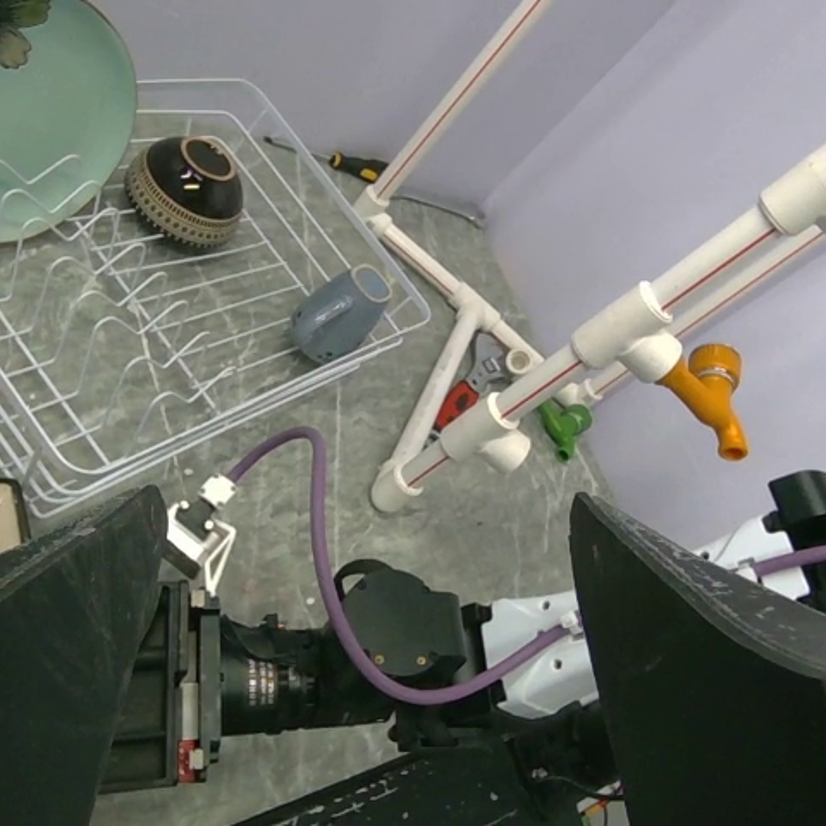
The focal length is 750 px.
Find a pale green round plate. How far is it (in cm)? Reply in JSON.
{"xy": [9, 86], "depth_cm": 52.4}
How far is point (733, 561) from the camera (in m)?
0.369
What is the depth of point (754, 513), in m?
0.866
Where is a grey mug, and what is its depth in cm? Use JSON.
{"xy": [339, 314], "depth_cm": 66.8}
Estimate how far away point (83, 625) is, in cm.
11.1
